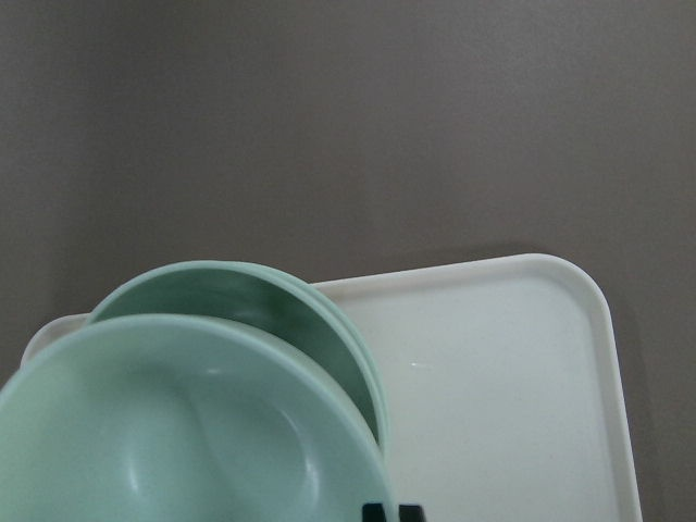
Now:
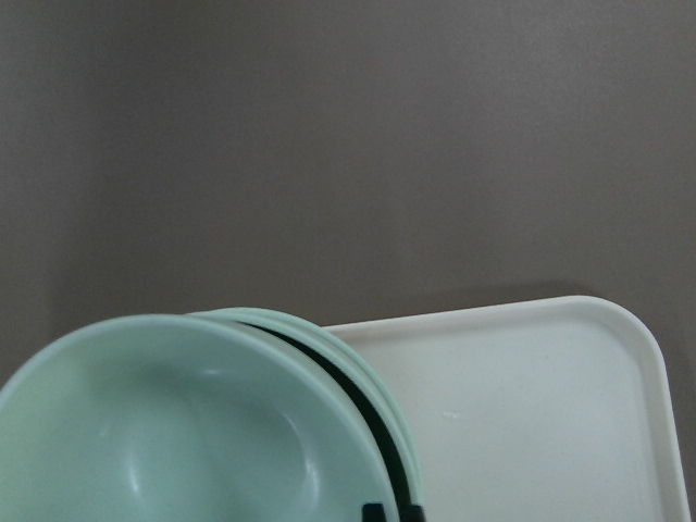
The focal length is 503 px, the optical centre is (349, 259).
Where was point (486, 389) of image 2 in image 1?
[452, 340]
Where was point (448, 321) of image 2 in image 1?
[418, 278]
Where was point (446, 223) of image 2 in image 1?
[417, 190]
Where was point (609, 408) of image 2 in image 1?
[561, 355]
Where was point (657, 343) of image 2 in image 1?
[604, 296]
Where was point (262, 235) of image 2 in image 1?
[249, 201]
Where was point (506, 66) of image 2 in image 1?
[473, 46]
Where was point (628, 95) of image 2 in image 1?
[582, 73]
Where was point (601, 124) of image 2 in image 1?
[558, 99]
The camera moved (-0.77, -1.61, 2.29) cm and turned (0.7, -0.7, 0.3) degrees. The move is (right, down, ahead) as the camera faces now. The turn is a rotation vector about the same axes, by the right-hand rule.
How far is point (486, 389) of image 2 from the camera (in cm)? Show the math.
Match in image 1: (452, 340)
Lens distortion: small
With the camera's turn undone = (452, 340) rotated by (-0.7, 0.7, -0.3) degrees = (459, 346)
Shift in y = 346 - 389 = -43 px
Pixels from centre = 346 - 259 = 87 px
Depth = (focal length * move down - pixels from centre * move ahead) / shift = (503 * (-1.61) - 87 * 2.29) / (-43) = (-809.83 - 199.23) / (-43) = -1009.06 / (-43) = 23.5 cm
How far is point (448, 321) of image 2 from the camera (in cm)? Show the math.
Match in image 1: (418, 278)
Lens distortion: small
With the camera's turn undone = (418, 278) rotated by (-0.7, 0.7, -0.3) degrees = (424, 284)
Shift in y = 284 - 321 = -37 px
Pixels from centre = 284 - 259 = 25 px
Depth = (focal length * move down - pixels from centre * move ahead) / shift = (503 * (-1.61) - 25 * 2.29) / (-37) = (-809.83 - 57.25) / (-37) = -867.08 / (-37) = 23.4 cm
